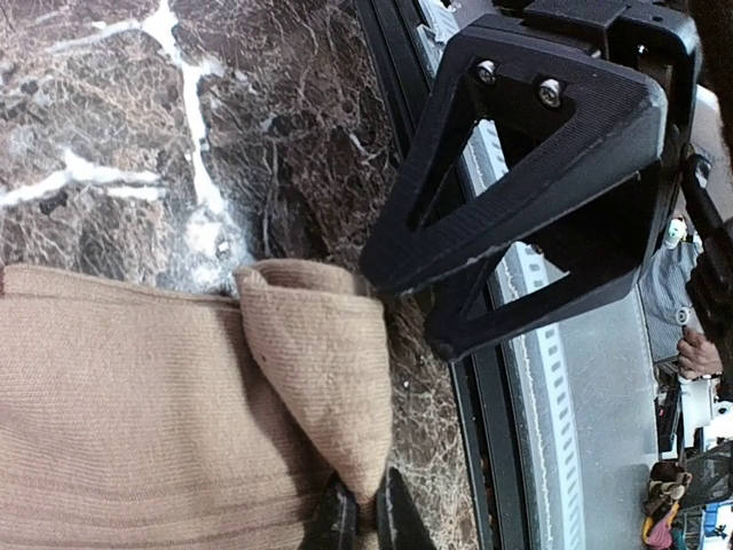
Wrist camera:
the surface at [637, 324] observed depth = 44cm
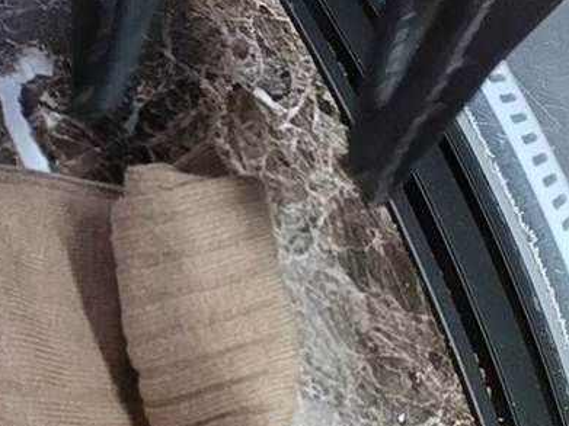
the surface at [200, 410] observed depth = 8cm
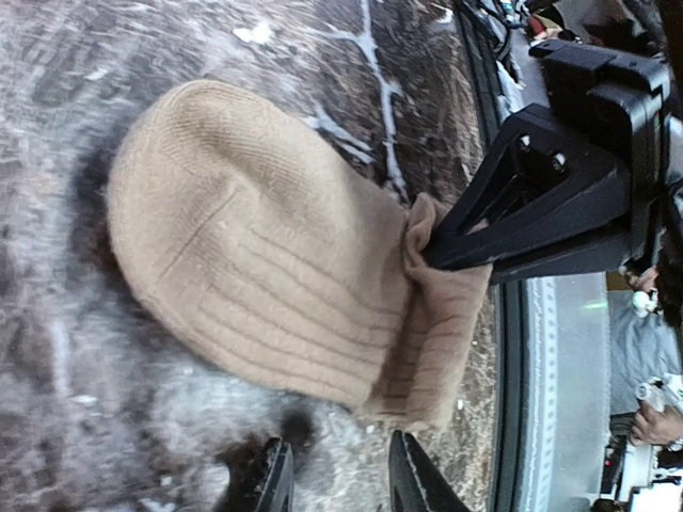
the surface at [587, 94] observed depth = 10cm
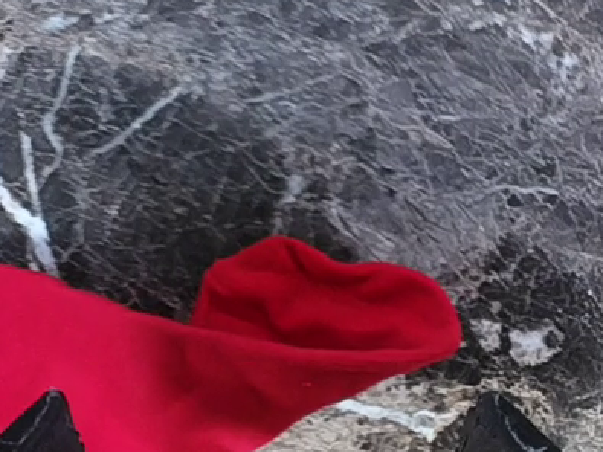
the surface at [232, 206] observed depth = 15cm
